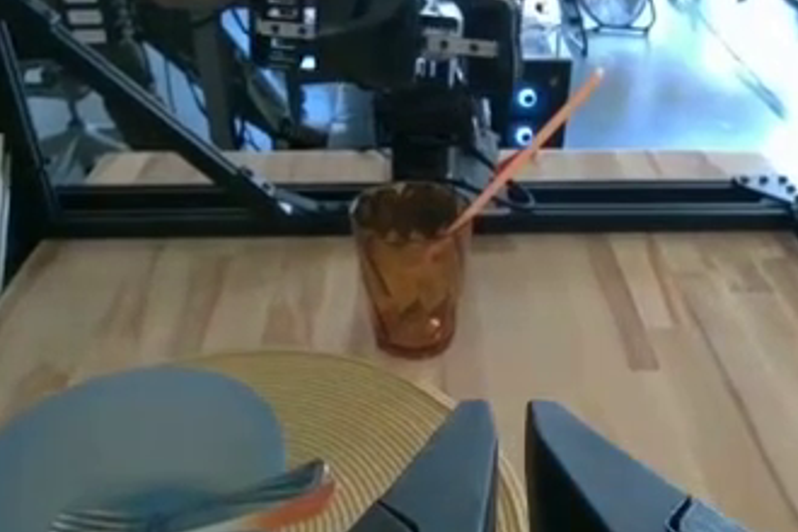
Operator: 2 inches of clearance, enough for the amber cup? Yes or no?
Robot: no
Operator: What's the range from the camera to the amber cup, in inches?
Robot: 22.4
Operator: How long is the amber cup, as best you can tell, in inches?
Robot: 5.1
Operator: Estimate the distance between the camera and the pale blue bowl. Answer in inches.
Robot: 18.8
